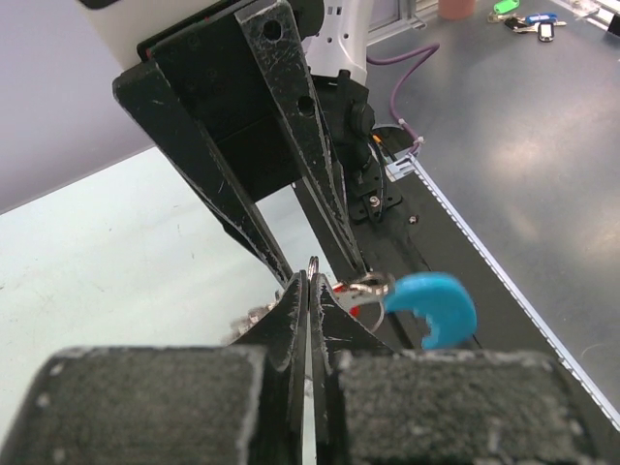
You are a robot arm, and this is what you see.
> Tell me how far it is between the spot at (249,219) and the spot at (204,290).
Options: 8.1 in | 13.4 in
13.4 in
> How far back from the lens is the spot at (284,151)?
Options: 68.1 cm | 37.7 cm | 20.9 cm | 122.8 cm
20.9 cm
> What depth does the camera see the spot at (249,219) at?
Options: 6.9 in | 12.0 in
6.9 in
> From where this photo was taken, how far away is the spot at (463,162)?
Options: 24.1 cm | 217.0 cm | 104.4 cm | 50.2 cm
50.2 cm
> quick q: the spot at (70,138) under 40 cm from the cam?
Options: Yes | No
No
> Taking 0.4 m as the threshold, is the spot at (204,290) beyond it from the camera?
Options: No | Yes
Yes
